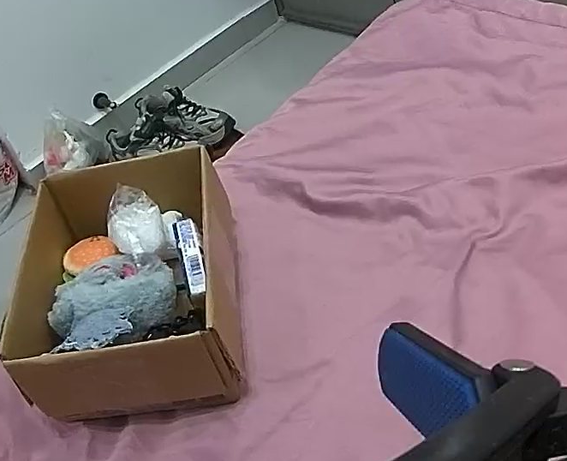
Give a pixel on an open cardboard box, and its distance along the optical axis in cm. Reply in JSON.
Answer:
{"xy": [128, 379], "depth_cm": 43.2}

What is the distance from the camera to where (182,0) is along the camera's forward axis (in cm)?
166.3

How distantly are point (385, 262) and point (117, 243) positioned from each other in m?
0.23

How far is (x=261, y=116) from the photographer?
158.0 cm

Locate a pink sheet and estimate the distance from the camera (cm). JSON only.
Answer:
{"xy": [540, 190], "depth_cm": 53.1}

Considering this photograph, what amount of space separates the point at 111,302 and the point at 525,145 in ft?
1.31

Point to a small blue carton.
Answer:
[188, 250]

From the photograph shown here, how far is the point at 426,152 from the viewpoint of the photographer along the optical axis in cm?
60.6

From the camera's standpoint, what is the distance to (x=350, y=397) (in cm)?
45.0

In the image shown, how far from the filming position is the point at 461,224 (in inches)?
21.08

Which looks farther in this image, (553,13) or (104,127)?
(104,127)

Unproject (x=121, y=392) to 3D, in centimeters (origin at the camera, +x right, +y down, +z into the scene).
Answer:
(-11.4, 11.8, 44.2)

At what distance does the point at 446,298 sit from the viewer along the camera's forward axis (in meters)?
0.48

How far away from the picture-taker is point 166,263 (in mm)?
533

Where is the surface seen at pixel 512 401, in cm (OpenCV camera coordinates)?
(3.2, 2.4, 8.3)

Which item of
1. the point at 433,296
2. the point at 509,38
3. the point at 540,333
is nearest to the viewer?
the point at 540,333

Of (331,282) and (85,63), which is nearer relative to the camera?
(331,282)

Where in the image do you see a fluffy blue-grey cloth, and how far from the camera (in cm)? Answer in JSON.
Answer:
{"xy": [111, 302], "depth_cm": 47.4}

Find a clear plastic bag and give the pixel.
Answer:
[134, 224]

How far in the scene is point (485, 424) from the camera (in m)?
0.08

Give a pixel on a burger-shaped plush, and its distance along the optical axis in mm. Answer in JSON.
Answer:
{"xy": [90, 254], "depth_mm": 555}

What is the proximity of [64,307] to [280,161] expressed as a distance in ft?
0.88

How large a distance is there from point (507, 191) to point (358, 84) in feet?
0.80
